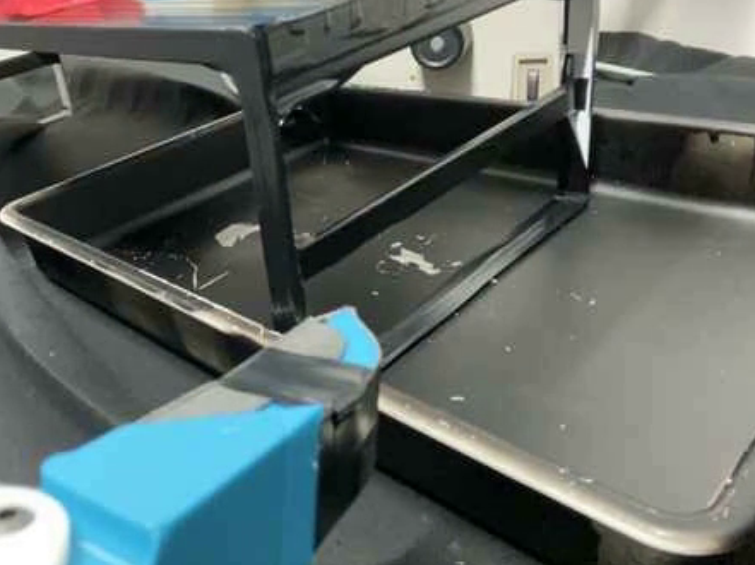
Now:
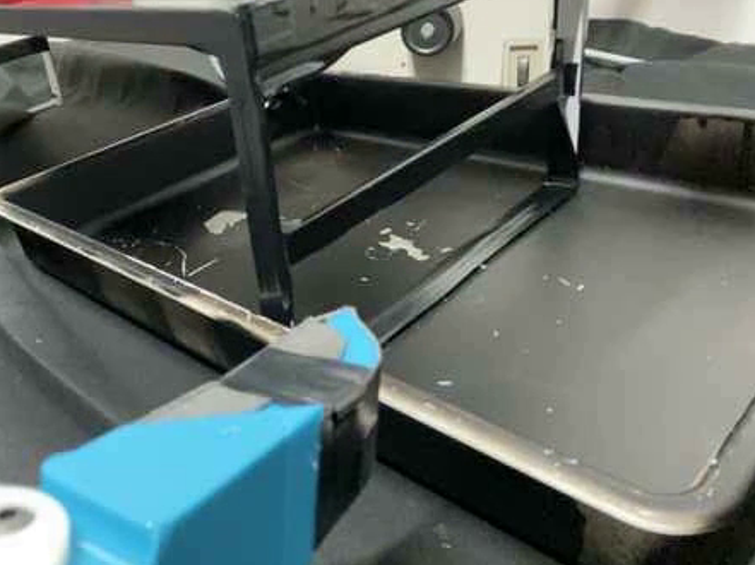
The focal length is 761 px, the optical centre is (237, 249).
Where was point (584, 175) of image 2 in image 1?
[595, 189]
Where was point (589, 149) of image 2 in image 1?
[600, 164]
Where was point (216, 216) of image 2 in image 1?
[227, 229]
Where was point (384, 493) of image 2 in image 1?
[397, 509]
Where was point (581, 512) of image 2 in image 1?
[595, 531]
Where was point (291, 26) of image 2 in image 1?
[306, 45]
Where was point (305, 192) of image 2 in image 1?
[316, 205]
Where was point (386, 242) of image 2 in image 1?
[396, 255]
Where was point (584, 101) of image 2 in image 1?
[595, 116]
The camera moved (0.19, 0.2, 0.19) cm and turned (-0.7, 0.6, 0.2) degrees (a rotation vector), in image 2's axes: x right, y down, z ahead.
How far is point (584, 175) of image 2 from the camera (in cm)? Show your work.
Same point in image 1: (595, 189)
Lens distortion: small
With the camera's turn undone = (595, 189) rotated by (0.7, -0.6, -0.2) degrees = (585, 179)
Parallax in y = 179 - 175 = 4 px, too small to triangulate
Estimated depth ≈ 41.3 cm
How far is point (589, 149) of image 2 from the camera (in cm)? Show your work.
Same point in image 1: (600, 164)
Lens distortion: small
With the camera's turn undone = (600, 164) rotated by (0.7, -0.6, -0.2) degrees = (590, 154)
Parallax in y = 154 - 149 = 5 px, too small to triangulate
Estimated depth ≈ 40.9 cm
